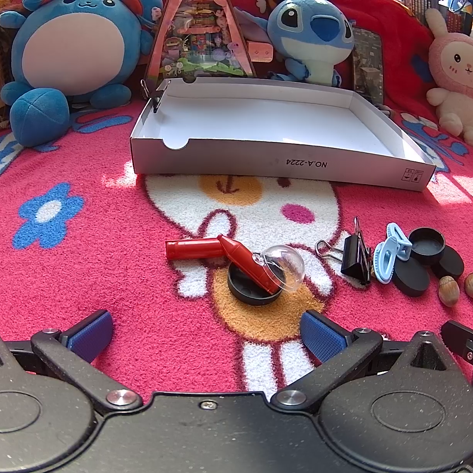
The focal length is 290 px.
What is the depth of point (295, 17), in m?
0.317
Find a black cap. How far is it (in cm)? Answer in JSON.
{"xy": [410, 276], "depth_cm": 16.7}
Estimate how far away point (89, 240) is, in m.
0.192
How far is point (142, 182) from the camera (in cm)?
24.0
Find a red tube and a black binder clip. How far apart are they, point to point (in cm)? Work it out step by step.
Red tube: at (236, 252), depth ≈ 16.2 cm
Black binder clip: at (355, 259), depth ≈ 16.6 cm
Difference in the image plane ≈ 7.7 cm
Depth difference = 16.6 − 16.2 = 0.4 cm
Straight-line distance = √(difference in the image plane² + depth difference²) = √(7.7² + 0.4²) = 7.7 cm
